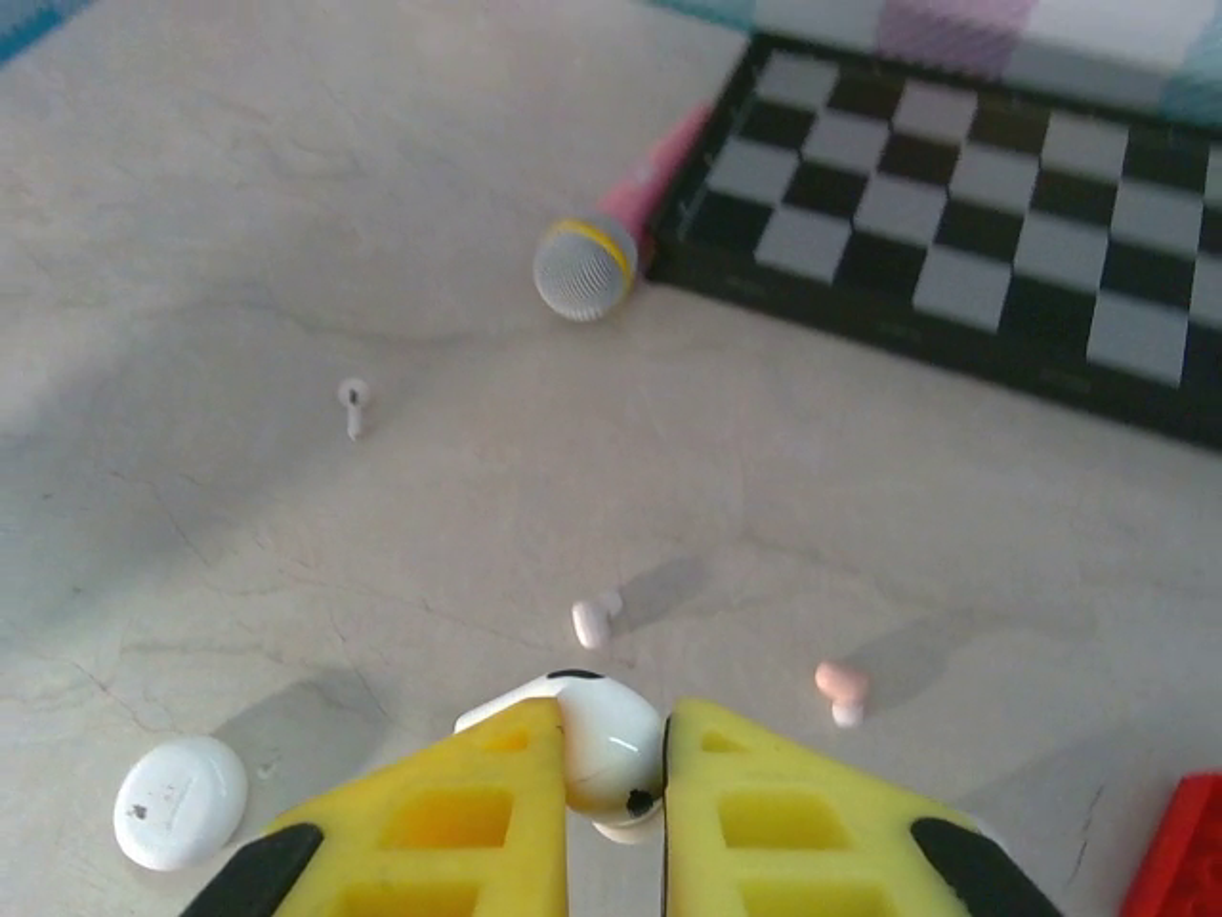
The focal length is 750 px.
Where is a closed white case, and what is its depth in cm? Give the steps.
Location: (182, 805)
Endpoints: (137, 761), (223, 846)
Apparent span = √((223 - 137)² + (846 - 761)²) = 121 px
Real span ≈ 4.9 cm
Depth = focal length × real span / apparent span = 750 × 4.9 / 121 = 30.4 cm
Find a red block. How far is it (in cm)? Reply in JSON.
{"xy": [1184, 841], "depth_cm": 26.8}
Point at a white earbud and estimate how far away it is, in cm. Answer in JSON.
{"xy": [611, 751], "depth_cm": 8.4}
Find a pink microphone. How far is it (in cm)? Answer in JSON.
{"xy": [583, 268], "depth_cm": 38.2}
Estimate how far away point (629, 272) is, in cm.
39.1
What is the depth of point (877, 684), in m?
0.32
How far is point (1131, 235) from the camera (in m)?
0.37
